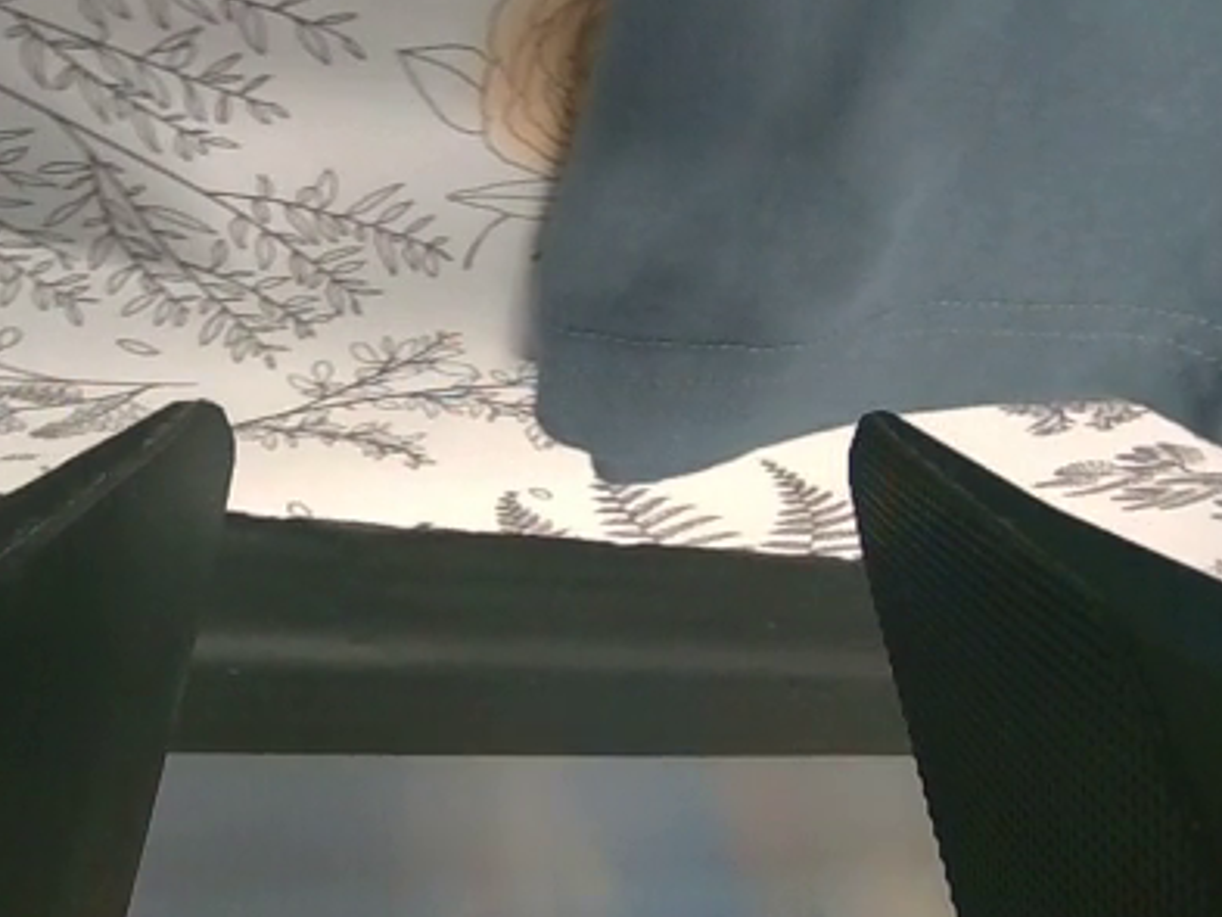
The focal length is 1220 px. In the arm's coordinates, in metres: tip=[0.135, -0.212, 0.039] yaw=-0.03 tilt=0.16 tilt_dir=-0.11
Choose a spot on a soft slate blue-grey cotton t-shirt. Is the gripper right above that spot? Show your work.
Soft slate blue-grey cotton t-shirt: pixel (1083, 32)
Where the gripper would land: (497, 257)
Offset right in the picture: about 0.072 m
Offset up in the picture: about 0.033 m
Picture right, in the arm's axes = (cos(yaw), sin(yaw)) = (cos(-0.03), sin(-0.03)) = (1.000, -0.030)
Picture up, in the arm's axes = (-sin(yaw), cos(yaw)) = (0.030, 1.000)
Move = offset right * picture right + offset up * picture up = 0.072 * (1.000, -0.030) + 0.033 * (0.030, 1.000) = (0.073, 0.031) m
New position = tip + move = (0.135, -0.212) + (0.073, 0.031) = (0.208, -0.181) m
Distance to move = sqrt(0.073^2 + 0.031^2) = 0.079 m
Lined up (within 0.02 m)? 0.079 >= 0.02, so no
